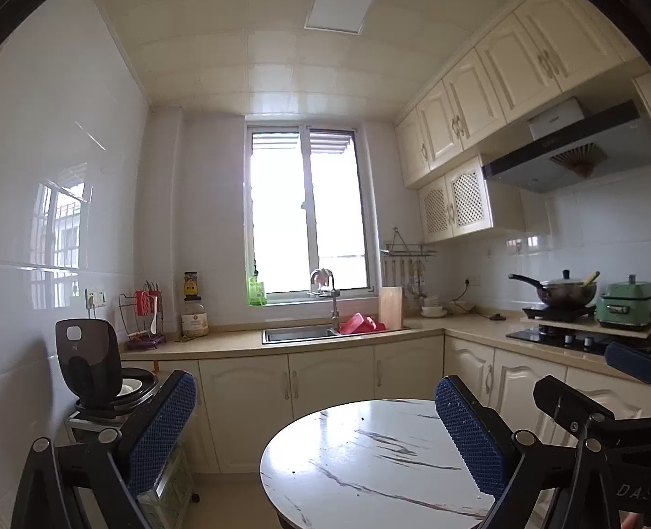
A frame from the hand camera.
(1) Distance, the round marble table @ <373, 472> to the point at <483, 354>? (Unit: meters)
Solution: approx 1.114 meters
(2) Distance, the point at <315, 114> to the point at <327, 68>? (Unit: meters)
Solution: approx 0.564 meters
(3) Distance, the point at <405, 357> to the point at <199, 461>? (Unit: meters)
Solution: approx 1.233 meters
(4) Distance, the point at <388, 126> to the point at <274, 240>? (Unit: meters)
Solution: approx 1.401 meters
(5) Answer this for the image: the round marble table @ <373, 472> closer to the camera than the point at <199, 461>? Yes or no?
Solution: yes
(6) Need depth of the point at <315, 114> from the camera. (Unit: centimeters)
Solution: 225.6 centimeters, roughly.
